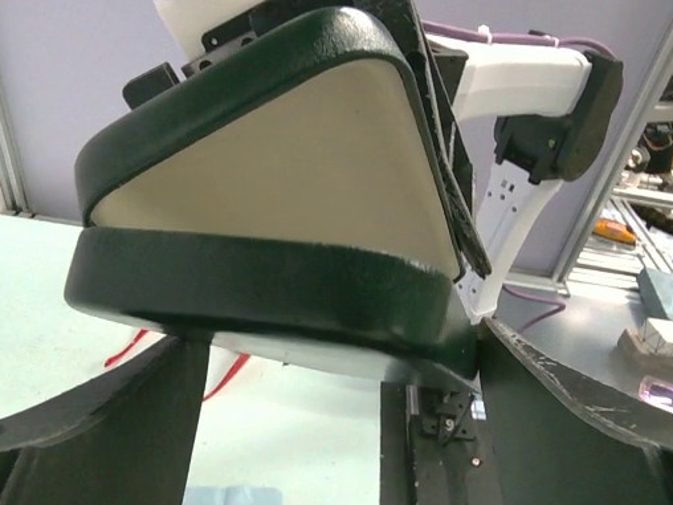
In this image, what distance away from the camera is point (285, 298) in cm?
8.3

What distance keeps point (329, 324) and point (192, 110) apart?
0.169 feet

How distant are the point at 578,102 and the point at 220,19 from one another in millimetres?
383

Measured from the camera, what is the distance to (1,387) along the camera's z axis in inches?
25.03

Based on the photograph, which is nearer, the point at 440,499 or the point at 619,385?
the point at 440,499

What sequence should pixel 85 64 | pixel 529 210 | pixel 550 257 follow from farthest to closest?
pixel 550 257 → pixel 85 64 → pixel 529 210

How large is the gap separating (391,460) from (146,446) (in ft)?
1.914

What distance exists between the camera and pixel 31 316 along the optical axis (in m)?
0.736

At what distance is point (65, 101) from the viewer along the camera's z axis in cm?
86.5

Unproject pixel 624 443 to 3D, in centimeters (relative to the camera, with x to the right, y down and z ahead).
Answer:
(3.7, 2.4, 6.4)

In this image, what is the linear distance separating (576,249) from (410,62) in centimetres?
85.0

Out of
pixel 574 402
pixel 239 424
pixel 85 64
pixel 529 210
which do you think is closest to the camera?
pixel 574 402

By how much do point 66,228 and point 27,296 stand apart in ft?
0.587

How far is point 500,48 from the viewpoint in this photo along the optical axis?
399 millimetres

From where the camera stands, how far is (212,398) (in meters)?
0.665

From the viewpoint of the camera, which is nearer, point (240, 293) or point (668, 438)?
point (668, 438)

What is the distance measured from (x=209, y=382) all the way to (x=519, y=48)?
53.3 centimetres

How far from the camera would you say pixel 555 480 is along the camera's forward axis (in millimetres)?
87

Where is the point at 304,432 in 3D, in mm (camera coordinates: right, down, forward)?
(-40, 224, 642)

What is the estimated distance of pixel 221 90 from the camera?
10.1cm

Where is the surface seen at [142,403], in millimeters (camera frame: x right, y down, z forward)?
(-35, 28, 95)

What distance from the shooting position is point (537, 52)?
0.418 meters

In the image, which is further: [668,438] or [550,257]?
[550,257]
